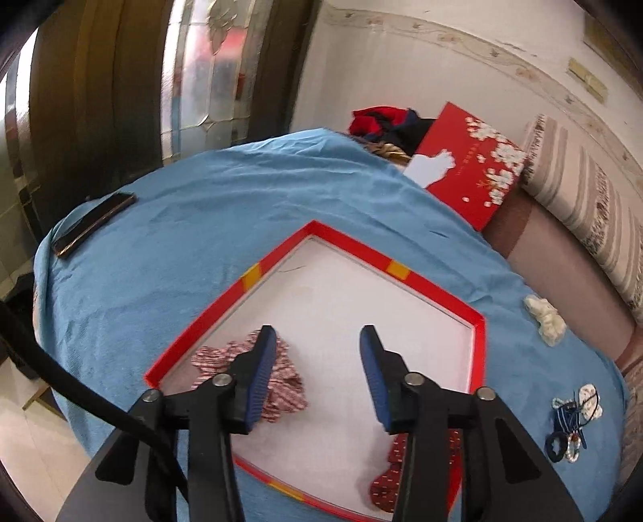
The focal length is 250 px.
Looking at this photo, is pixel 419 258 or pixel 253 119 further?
pixel 253 119

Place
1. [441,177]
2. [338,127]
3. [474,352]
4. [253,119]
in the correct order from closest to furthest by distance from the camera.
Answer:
[474,352], [441,177], [253,119], [338,127]

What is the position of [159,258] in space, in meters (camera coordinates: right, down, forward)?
(-0.181, -0.012, 0.238)

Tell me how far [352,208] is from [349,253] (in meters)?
0.136

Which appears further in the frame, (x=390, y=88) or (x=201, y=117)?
(x=390, y=88)

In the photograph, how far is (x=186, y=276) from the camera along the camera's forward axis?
0.767ft

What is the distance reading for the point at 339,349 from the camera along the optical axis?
0.220 m

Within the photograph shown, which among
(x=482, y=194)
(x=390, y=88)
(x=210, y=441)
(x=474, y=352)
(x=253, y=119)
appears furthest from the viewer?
(x=253, y=119)

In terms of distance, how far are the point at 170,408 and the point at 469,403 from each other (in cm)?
10.2

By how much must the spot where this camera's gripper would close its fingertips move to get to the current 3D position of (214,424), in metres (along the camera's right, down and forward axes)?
(-0.030, 0.010, -0.075)

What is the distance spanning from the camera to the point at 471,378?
21.8 cm

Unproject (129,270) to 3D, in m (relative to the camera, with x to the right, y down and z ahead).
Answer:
(-0.212, 0.002, 0.217)

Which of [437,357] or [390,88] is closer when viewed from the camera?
[437,357]

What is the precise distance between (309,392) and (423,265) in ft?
0.850

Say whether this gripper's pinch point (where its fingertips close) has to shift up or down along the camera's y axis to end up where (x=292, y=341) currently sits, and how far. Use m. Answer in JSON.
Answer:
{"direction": "down", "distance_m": 0.030}

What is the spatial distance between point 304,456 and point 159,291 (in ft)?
0.663

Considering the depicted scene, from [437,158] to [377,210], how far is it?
0.231 metres

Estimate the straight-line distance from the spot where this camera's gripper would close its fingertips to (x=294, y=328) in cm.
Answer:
10.0

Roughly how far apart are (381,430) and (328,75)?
1.152 meters

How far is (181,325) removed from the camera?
197mm

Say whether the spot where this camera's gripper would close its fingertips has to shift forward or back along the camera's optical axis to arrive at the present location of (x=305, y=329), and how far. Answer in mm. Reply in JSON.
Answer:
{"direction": "forward", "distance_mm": 96}

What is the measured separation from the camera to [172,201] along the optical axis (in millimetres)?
307

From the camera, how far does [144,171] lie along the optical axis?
57.7 centimetres

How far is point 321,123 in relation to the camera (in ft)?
3.130

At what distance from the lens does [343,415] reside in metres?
0.177

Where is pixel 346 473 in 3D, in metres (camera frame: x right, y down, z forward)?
(0.021, 0.159, 0.143)

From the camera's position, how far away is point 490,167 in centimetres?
41.9
